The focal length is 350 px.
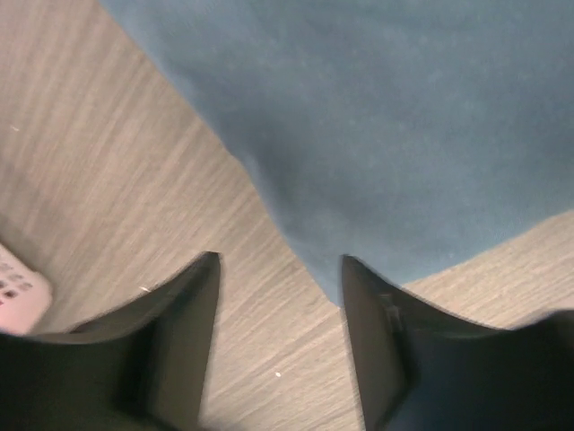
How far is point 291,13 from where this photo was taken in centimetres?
17.1

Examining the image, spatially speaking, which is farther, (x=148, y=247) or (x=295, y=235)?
(x=148, y=247)

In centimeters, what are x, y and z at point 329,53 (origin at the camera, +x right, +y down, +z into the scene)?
(2.1, -8.1, 17.3)

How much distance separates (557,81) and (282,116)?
12.3cm

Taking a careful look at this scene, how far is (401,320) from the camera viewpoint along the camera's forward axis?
7.8 centimetres

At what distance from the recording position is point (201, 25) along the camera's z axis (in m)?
0.18

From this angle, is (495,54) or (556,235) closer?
(495,54)

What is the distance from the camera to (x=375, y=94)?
17.1 centimetres

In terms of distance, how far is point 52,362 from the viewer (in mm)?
46

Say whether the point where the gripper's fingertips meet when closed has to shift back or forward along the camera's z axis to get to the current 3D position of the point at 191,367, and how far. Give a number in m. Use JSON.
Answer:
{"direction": "back", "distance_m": 0.047}

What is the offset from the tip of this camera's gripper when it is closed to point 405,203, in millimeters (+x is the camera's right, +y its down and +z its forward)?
(63, -25, 29)

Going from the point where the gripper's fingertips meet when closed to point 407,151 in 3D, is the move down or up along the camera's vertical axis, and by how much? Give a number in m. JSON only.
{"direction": "up", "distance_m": 0.050}

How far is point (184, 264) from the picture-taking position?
251 mm

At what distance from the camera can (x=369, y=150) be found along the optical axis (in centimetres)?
17.7

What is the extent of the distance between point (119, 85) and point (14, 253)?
0.19 m

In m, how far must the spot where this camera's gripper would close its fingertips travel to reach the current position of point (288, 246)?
0.07

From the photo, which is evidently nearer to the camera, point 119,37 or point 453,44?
point 453,44

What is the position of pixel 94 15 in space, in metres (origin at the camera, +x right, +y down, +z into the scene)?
(-0.109, -0.114, 0.196)

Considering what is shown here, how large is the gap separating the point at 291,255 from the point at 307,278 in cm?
1.9

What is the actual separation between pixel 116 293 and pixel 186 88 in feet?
0.58

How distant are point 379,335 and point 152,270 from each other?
0.21 m

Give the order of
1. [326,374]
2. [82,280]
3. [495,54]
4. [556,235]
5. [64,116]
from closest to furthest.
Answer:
[495,54]
[556,235]
[64,116]
[326,374]
[82,280]

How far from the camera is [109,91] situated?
0.21 meters

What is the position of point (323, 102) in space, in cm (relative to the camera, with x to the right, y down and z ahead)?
(1.8, -5.9, 18.1)

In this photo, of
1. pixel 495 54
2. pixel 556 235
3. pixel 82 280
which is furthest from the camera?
pixel 82 280

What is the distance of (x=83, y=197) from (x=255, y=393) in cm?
20.1

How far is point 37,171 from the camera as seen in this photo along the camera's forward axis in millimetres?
252
